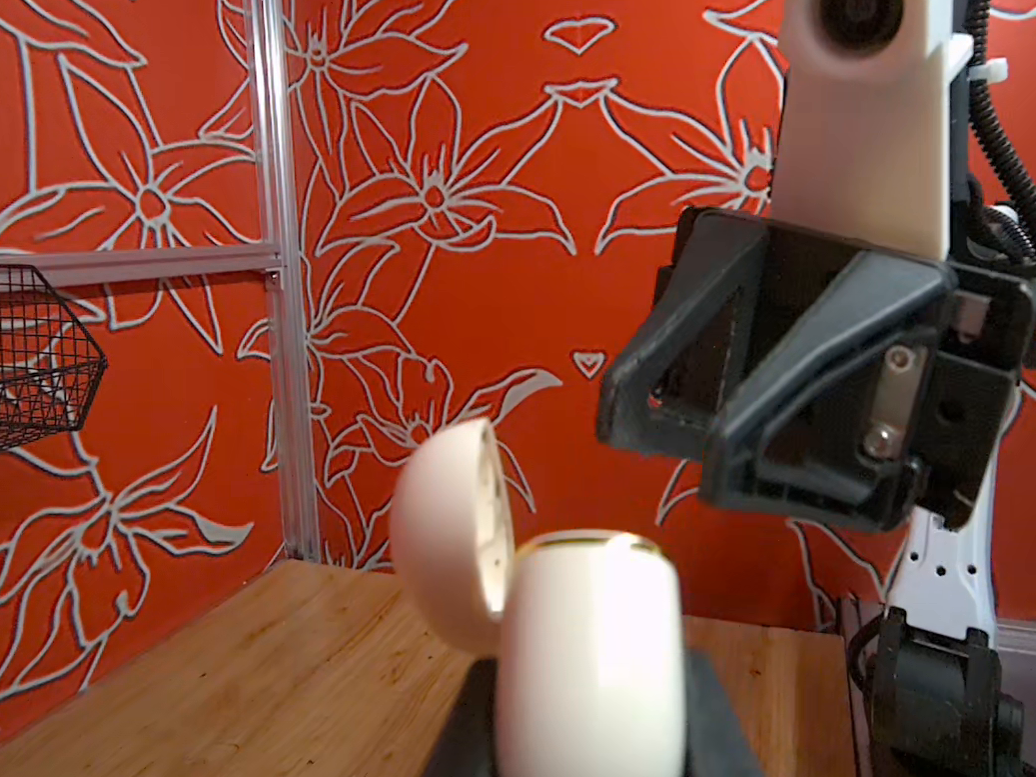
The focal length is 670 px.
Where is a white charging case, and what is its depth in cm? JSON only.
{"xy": [450, 522], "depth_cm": 8.5}
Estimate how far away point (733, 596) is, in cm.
81.0
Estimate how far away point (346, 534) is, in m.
0.97
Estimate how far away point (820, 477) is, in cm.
17.3
